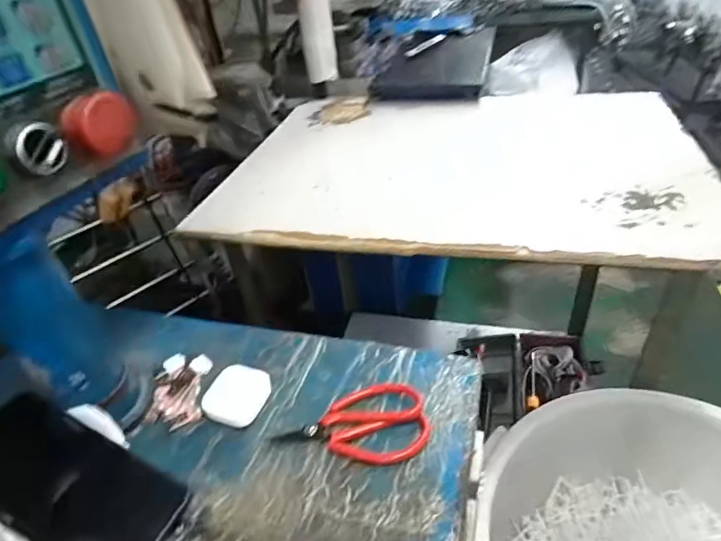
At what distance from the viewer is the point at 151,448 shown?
15.10 inches

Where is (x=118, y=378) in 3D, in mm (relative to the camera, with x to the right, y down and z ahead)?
(-207, 92, 406)

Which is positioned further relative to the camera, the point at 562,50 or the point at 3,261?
the point at 562,50

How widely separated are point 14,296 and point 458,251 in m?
0.497

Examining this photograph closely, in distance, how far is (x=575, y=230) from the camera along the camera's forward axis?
697 millimetres

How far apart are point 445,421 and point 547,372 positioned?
3.130ft

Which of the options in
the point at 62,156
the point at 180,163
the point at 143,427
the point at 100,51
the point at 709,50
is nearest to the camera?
the point at 62,156

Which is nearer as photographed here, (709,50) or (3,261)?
(3,261)

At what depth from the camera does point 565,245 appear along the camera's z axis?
68.9 centimetres

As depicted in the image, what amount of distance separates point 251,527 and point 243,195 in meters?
0.603

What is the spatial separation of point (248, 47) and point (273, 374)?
96.54 inches

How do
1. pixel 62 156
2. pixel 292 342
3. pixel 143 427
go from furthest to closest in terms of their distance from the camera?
pixel 292 342, pixel 143 427, pixel 62 156

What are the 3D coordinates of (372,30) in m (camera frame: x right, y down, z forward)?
(0.037, -0.722, 1.425)

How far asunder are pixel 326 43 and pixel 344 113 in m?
0.215

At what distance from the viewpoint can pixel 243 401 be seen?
0.403 metres

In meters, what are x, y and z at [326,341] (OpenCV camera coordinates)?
(-0.034, 0.070, 0.466)

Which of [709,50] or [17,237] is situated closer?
[17,237]

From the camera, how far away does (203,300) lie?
1.511 meters

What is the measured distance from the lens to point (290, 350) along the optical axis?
18.13 inches

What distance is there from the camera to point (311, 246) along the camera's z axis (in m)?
0.696

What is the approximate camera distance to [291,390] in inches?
16.52

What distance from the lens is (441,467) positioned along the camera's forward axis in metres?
0.349

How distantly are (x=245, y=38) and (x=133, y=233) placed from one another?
1.350m
